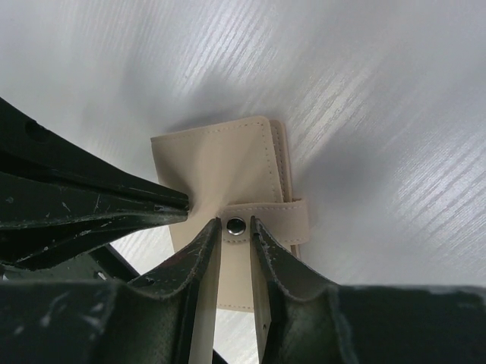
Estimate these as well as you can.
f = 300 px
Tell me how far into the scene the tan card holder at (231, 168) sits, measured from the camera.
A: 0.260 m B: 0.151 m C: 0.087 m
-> B
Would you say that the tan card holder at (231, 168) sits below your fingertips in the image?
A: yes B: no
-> B
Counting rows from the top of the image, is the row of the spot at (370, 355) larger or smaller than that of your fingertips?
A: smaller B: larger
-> B
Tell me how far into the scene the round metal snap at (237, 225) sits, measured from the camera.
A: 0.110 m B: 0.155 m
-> B
